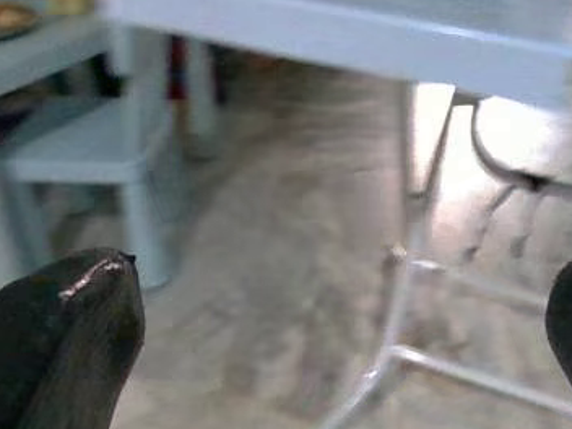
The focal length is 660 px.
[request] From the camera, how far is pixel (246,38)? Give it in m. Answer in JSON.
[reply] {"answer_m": 0.489}
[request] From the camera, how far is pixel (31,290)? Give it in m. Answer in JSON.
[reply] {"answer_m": 0.078}
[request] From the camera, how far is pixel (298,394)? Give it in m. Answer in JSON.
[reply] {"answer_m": 1.075}
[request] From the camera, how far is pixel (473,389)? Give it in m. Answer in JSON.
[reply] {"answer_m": 1.072}
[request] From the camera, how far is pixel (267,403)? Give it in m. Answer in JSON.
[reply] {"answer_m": 1.061}
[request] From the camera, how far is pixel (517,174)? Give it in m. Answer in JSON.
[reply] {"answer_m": 0.892}
